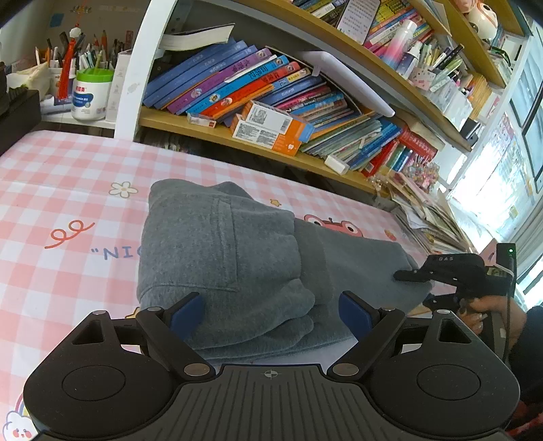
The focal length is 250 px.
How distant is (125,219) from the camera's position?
0.827ft

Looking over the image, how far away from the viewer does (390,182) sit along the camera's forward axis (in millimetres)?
624

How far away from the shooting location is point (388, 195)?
2.131 ft

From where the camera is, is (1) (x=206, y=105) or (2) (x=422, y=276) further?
(1) (x=206, y=105)

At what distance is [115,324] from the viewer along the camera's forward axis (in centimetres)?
7.8

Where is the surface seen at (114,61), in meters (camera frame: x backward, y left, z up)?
(-0.399, 0.366, 0.399)

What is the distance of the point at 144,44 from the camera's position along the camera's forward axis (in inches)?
10.85

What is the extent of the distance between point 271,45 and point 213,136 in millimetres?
247

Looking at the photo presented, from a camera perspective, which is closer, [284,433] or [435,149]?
[284,433]

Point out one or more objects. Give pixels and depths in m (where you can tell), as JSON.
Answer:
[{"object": "white tub", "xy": [89, 99], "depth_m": 0.339}, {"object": "wooden bookshelf", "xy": [218, 134], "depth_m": 0.454}, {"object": "grey fleece garment", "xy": [221, 257]}, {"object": "pink checked tablecloth", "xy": [67, 189], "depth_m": 0.236}]

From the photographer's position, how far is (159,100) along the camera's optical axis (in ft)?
1.384

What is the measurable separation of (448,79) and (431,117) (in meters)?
0.155

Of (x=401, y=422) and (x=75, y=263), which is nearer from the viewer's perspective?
(x=401, y=422)

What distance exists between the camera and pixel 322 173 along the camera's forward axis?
1.848 feet

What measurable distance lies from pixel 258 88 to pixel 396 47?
340 millimetres

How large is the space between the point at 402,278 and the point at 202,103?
18.79 inches

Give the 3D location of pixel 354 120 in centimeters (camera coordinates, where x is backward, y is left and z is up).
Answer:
(-55.7, -20.2, 27.8)

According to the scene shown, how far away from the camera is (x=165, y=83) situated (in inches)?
15.79
